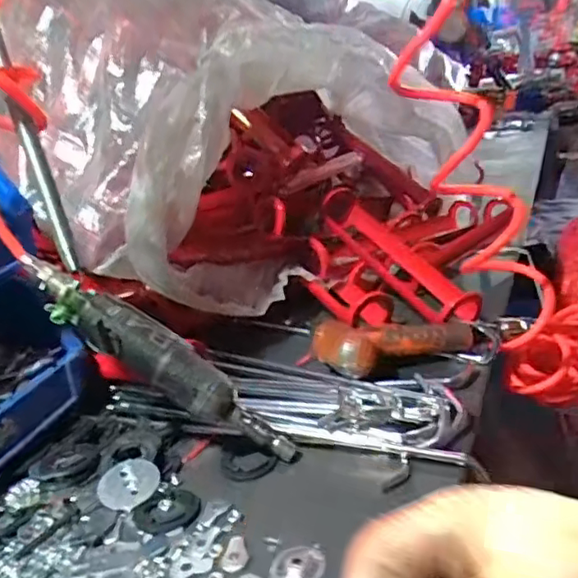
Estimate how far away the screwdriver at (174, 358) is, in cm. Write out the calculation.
Edge pixels: (21, 264), (297, 450)
Actual span parallel to the image plane: about 26.4 cm
Apparent span = sqrt((297 - 21)^2 + (450 - 264)^2) = 333 px
Focal length: about 600 px
Depth = focal length * actual span / apparent span = 600 * 26.4 / 333 = 47.6 cm
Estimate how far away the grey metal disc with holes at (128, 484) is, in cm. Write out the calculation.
Edge pixels: (97, 484), (159, 484)
Actual span parallel to the image plane: about 4.8 cm
Apparent span = 159 - 97 = 62 px
Depth = focal length * actual span / apparent span = 600 * 4.8 / 62 = 46.5 cm
